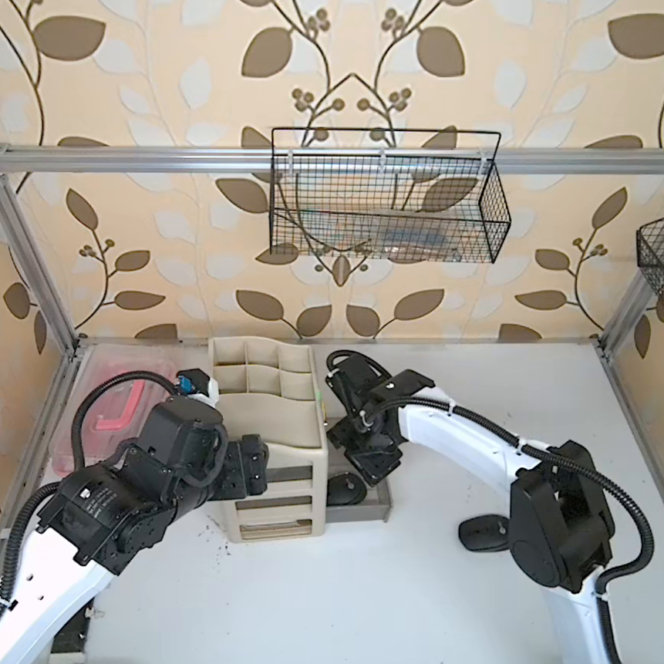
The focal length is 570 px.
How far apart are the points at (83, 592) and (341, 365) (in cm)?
45.2
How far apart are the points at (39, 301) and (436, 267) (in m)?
0.806
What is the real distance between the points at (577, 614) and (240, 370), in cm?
51.2
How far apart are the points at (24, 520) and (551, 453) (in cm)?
48.8
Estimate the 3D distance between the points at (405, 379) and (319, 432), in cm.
13.5
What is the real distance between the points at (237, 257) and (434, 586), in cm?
69.8
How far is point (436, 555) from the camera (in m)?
0.919
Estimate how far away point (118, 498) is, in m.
0.464
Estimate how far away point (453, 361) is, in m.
1.235
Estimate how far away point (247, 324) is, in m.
1.234
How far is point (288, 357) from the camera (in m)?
0.887
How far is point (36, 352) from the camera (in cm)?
116.6
